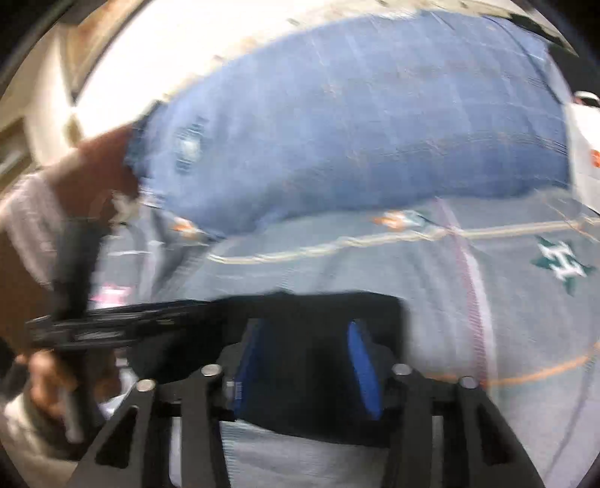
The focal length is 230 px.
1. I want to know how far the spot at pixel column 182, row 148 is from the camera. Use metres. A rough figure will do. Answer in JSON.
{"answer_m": 0.51}
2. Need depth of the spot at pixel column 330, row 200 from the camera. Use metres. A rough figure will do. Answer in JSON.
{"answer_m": 0.46}
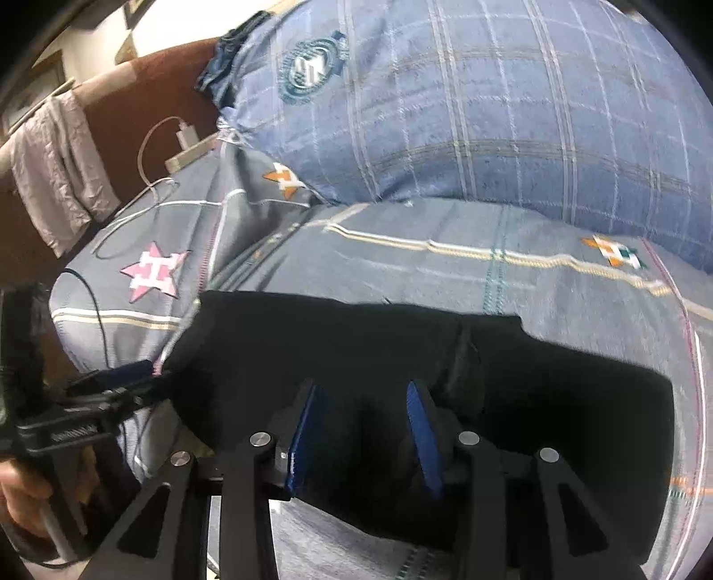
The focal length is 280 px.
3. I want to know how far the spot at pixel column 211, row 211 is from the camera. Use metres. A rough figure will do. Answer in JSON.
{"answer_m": 0.36}
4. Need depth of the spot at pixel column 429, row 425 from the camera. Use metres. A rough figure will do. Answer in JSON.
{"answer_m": 0.08}
